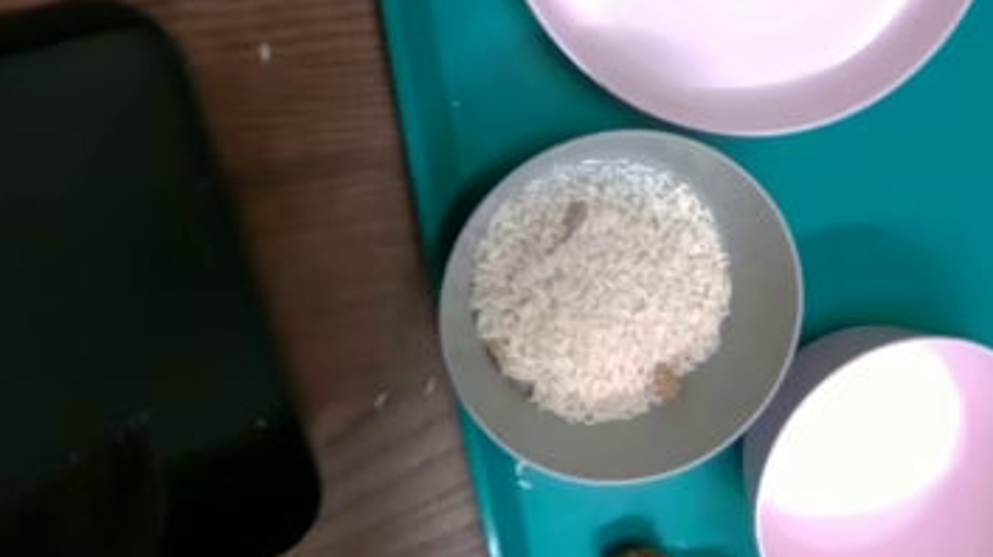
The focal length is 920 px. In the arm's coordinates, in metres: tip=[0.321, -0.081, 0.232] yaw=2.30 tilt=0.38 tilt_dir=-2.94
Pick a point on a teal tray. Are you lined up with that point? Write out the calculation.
Teal tray: pixel (940, 195)
Where the gripper would land: (465, 155)
Offset right in the image: about 0.189 m
Offset up in the image: about -0.020 m
Image right, in the arm's axes = (cos(yaw), sin(yaw)) = (cos(2.30), sin(2.30)) = (-0.666, 0.746)
Image up, in the arm's axes = (-sin(yaw), cos(yaw)) = (-0.746, -0.666)
Move = offset right * image right + offset up * image up = 0.189 * (-0.666, 0.746) + (-0.020) * (-0.746, -0.666) = (-0.111, 0.154) m
Goal = tip + move = (0.321, -0.081) + (-0.111, 0.154) = (0.210, 0.073) m
Length of the move = sqrt((-0.111)^2 + 0.154^2) = 0.190 m
Lined up (within 0.02 m)? 0.190 >= 0.02, so no
